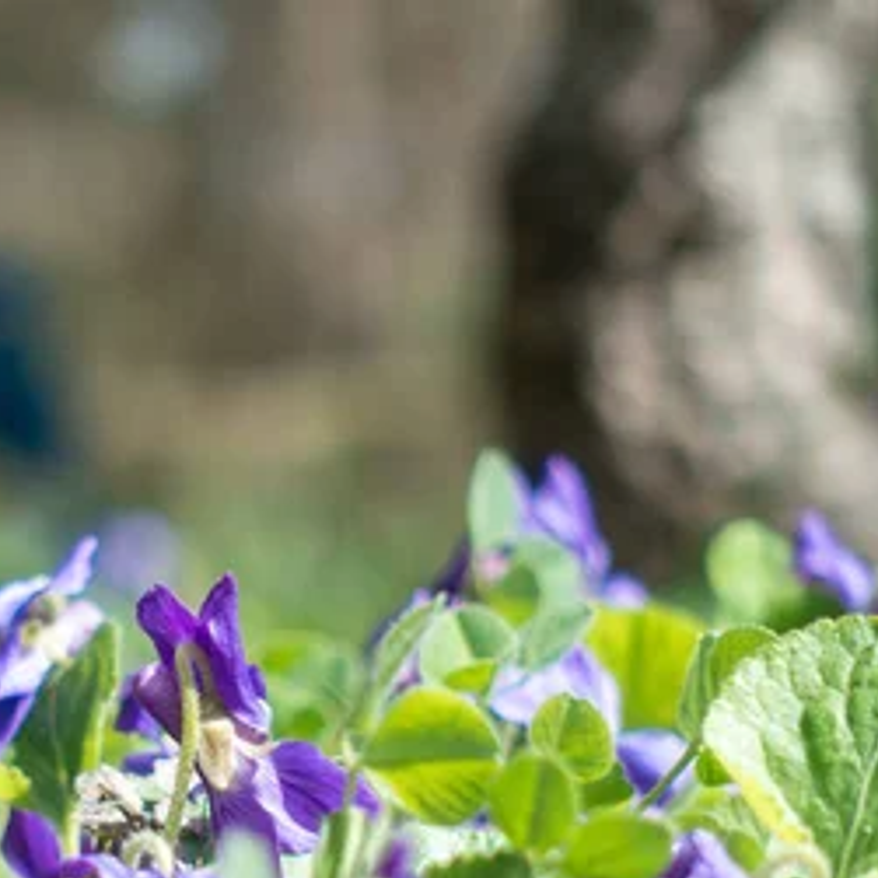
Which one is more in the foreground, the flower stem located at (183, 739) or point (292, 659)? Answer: the flower stem located at (183, 739)
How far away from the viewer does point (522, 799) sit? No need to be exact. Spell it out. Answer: two hundred one millimetres
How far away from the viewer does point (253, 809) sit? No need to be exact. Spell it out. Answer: two hundred twenty-four millimetres
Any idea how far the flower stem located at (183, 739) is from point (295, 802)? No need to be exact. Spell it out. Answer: ten millimetres
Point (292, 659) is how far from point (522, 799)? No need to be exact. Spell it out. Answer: eighty-four millimetres
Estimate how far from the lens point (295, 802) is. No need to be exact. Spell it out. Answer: two hundred twenty-seven millimetres
